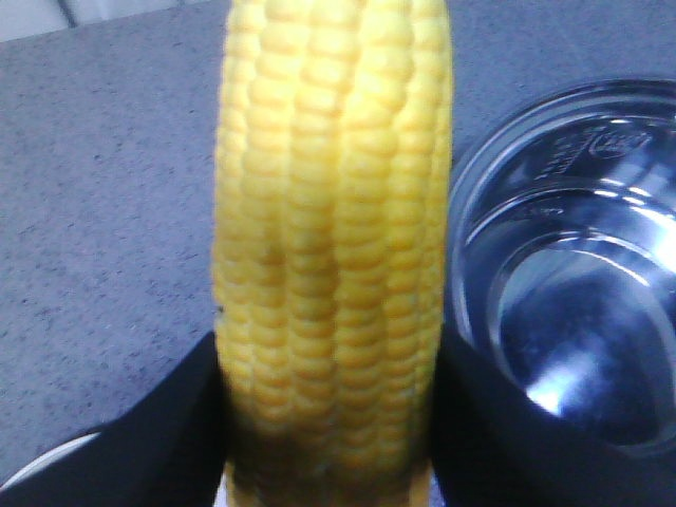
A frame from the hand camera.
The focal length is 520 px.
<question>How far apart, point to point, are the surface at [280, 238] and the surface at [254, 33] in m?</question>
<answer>0.033</answer>
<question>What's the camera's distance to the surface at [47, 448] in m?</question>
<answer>0.320</answer>
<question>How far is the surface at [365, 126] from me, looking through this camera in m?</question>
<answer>0.081</answer>
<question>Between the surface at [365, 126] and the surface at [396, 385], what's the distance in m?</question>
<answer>0.045</answer>
